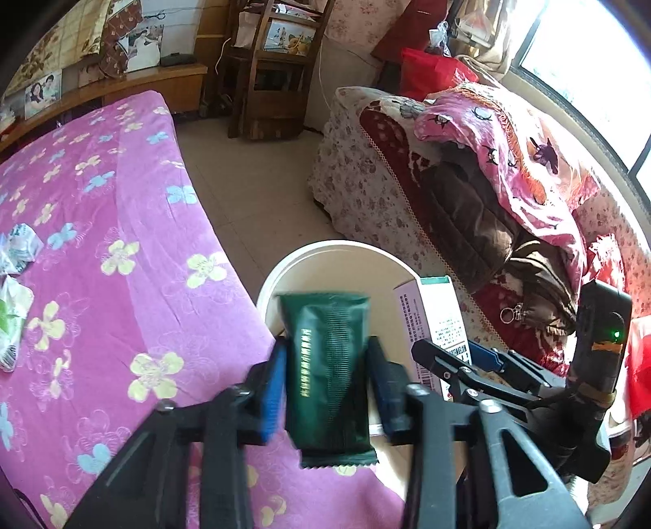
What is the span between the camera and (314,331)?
10.8 cm

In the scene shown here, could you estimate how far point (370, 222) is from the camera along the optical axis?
28.40 inches

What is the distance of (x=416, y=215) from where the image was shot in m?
0.547

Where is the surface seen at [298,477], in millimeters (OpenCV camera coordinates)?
(-16, 120, 116)

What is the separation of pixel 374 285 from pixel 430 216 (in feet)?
0.757

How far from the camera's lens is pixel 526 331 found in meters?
0.394

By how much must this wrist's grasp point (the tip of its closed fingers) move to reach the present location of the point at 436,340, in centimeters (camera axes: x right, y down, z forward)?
(8.2, 1.0, 3.5)

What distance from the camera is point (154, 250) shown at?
0.171 m

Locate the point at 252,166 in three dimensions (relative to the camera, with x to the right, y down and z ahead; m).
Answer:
(-0.326, -0.509, 1.011)

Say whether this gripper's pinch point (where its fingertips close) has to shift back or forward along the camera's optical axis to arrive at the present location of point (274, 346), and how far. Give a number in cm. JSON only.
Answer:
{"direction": "back", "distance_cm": 2.0}

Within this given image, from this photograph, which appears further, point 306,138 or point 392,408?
point 306,138

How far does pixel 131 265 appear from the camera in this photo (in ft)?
0.511

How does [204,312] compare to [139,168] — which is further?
[139,168]

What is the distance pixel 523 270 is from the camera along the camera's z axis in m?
0.410

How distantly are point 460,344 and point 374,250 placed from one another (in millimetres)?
219

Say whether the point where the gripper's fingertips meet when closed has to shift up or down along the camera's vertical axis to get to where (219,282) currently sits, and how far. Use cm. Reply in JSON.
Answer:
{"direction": "up", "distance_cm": 3.3}

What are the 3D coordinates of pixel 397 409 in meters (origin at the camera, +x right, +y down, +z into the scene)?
(0.023, 0.042, 0.070)

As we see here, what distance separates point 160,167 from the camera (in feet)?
0.752

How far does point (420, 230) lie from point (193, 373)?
0.547 m

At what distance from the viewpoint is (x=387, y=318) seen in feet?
1.403

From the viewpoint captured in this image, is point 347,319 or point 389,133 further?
point 389,133

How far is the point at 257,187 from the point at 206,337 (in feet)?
2.972

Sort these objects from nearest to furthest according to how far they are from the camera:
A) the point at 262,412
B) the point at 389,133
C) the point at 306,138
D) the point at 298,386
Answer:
the point at 262,412, the point at 298,386, the point at 389,133, the point at 306,138

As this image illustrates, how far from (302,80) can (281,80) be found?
138mm

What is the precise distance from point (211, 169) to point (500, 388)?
114.1 centimetres

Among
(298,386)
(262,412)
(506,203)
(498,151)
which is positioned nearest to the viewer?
(262,412)

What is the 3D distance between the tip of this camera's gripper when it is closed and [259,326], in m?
0.060
